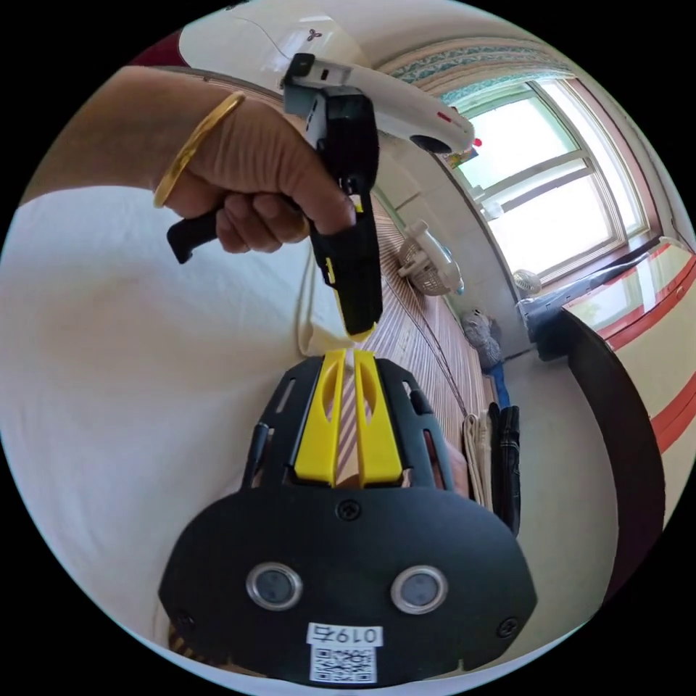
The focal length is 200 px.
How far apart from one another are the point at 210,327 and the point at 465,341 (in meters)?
1.823

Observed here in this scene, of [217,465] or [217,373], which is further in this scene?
[217,373]

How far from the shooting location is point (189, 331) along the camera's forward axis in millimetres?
181

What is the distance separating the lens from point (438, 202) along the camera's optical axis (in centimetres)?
158.1

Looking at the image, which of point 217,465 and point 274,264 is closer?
point 217,465

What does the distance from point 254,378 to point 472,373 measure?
1478mm

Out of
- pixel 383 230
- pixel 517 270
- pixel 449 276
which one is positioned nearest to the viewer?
pixel 449 276

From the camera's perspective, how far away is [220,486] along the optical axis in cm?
14.5

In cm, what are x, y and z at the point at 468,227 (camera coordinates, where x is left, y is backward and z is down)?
(-119.3, -160.2, -123.9)

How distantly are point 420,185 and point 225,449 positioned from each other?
7.769 ft

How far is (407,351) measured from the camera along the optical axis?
1.846 ft

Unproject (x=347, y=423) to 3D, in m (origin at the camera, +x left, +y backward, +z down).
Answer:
(0.002, -0.296, 0.109)

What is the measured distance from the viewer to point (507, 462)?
47.9cm

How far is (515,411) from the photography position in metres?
0.572

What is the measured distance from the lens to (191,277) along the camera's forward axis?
0.196m

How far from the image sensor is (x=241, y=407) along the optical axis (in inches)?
7.71

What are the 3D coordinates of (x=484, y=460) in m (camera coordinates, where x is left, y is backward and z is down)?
(-0.464, -0.548, 0.371)

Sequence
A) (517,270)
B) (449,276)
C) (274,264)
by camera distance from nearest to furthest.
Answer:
(274,264), (449,276), (517,270)

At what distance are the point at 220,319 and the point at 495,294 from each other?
246.3 cm

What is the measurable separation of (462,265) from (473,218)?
508 millimetres

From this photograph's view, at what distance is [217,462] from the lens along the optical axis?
0.507ft

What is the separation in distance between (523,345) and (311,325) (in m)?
2.780

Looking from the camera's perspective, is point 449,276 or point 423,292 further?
point 423,292
